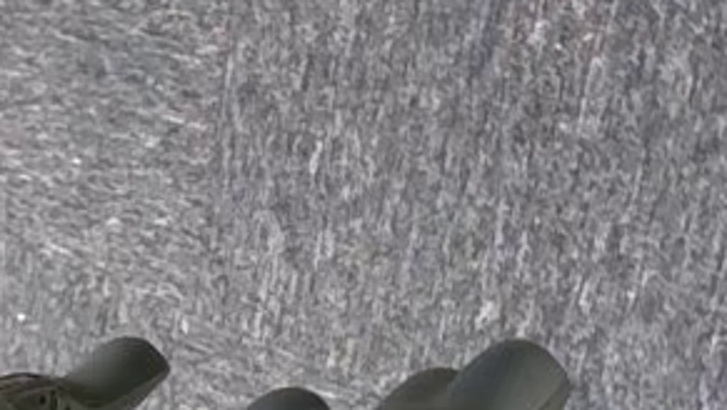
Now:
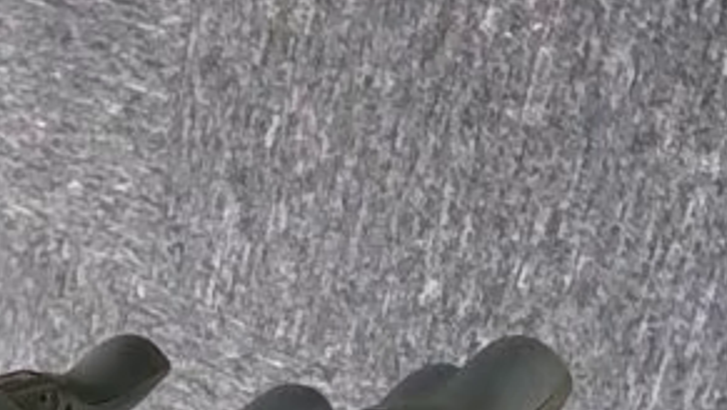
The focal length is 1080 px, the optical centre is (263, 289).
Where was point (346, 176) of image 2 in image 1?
[394, 199]
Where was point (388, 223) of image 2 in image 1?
[440, 246]
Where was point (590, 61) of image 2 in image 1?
[646, 69]
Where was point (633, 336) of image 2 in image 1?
[704, 351]
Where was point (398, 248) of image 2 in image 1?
[452, 271]
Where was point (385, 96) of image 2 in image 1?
[432, 115]
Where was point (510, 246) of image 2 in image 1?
[570, 263]
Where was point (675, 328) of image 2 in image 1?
out of view
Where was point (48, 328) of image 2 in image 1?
hidden
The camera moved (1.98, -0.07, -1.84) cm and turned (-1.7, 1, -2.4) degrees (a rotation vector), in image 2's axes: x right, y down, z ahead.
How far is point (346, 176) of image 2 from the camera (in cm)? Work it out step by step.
Same point in image 1: (394, 199)
Lens distortion: small
With the camera's turn undone = (394, 199) rotated by (1.7, -1, 2.4) degrees = (380, 172)
Shift in x = 380 - 346 = 34 px
Pixels from centre = 380 - 263 = 117 px
Depth = (focal length × move right - pixels from centre × move ahead) / shift = (1080 × 1.98 - 117 × (-1.84)) / 34 = (2138.4 - (-215.28)) / 34 = 2353.68 / 34 = 69.2 cm
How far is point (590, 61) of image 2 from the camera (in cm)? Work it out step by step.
Same point in image 1: (646, 69)
Lens distortion: small
With the camera's turn undone = (646, 69) rotated by (1.7, -1, 2.4) degrees = (637, 53)
Shift in x = 637 - 590 = 47 px
Pixels from centre = 637 - 263 = 374 px
Depth = (focal length × move right - pixels from centre × move ahead) / shift = (1080 × 1.98 - 374 × (-1.84)) / 47 = (2138.4 - (-688.16)) / 47 = 2826.56 / 47 = 60.1 cm
